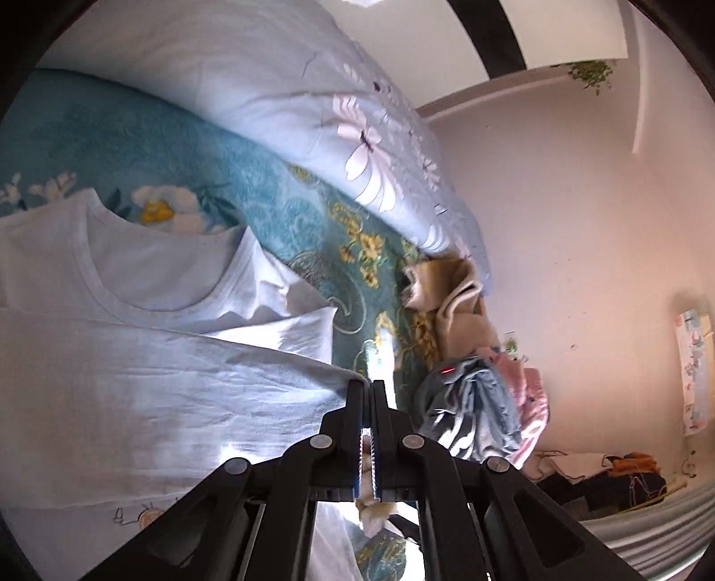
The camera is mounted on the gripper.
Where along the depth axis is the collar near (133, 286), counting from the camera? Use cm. 14.0
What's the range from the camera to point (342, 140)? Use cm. 30.1
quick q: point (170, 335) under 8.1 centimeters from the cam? no
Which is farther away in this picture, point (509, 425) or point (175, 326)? point (509, 425)
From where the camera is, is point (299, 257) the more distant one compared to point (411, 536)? yes
